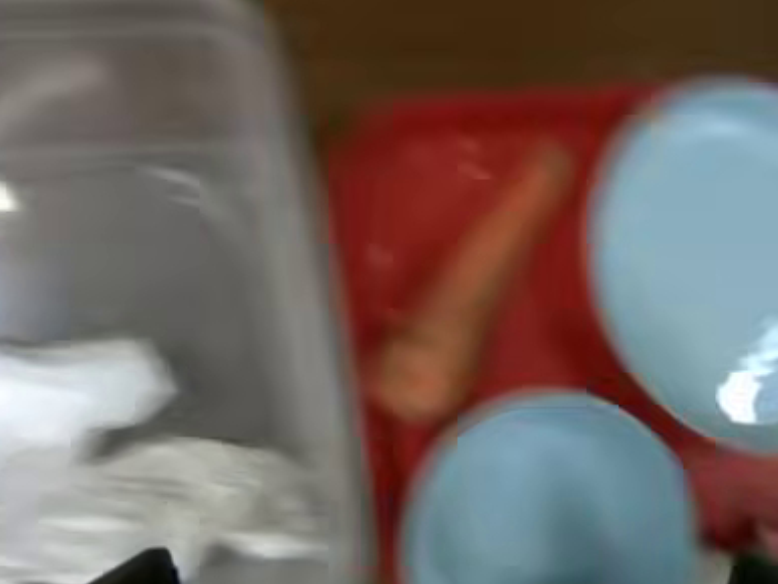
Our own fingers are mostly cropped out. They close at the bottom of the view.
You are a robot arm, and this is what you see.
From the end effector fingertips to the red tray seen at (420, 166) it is 9 inches.
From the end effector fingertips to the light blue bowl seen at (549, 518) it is 8 inches.
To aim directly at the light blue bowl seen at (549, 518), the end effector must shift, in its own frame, down.
